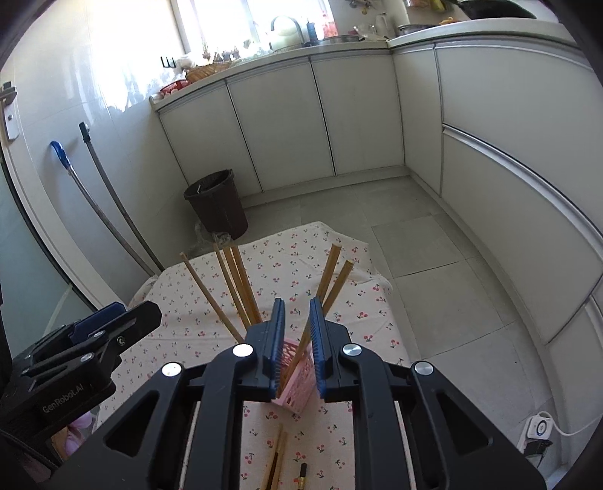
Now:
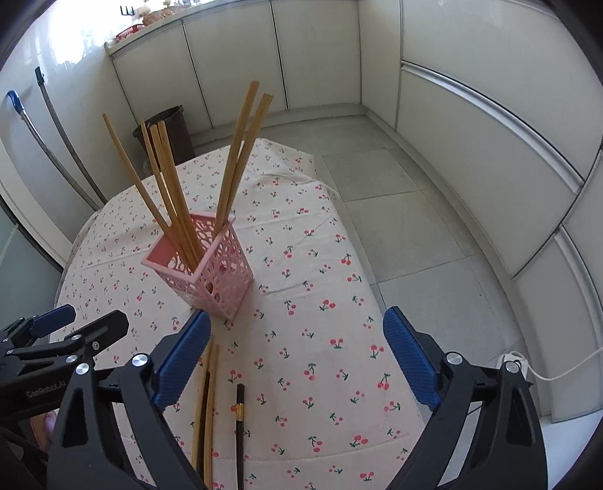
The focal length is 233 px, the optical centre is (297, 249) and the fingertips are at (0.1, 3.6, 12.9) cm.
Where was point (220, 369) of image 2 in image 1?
[287, 451]
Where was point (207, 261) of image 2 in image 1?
[290, 386]
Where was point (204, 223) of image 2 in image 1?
[286, 349]
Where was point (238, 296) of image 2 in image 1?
[306, 396]
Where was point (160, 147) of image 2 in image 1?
[234, 268]
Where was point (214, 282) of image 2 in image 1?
[292, 395]
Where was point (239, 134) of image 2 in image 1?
[326, 279]
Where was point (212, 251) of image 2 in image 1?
[295, 378]
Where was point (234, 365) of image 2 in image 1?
[300, 449]
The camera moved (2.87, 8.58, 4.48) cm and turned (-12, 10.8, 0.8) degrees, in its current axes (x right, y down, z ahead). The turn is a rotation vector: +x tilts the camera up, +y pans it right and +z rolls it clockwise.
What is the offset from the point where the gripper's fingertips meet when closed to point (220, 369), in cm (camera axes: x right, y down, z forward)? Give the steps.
Same point in image 1: (287, 451)
Lens distortion: too large to triangulate
Depth by eye ≈ 22.1 cm
Right of the camera ≈ -8.4 cm
Down from the camera ≈ 13.1 cm
From the fingertips = (right, down, depth) − fingertips = (-8.4, 13.1, 22.1) − (0.1, 3.6, 12.9) = (-8.5, 9.5, 9.2) cm
Between the fingers? no
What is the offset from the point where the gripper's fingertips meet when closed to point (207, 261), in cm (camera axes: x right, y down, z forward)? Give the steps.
Same point in image 1: (290, 386)
Lens distortion: too large to triangulate
Depth by eye ≈ 18.5 cm
Right of the camera ≈ -7.6 cm
Down from the camera ≈ 1.0 cm
From the fingertips = (right, down, depth) − fingertips = (-7.6, 1.0, 18.5) − (0.1, 3.6, 12.9) = (-7.7, -2.6, 5.6) cm
Between the fingers? no
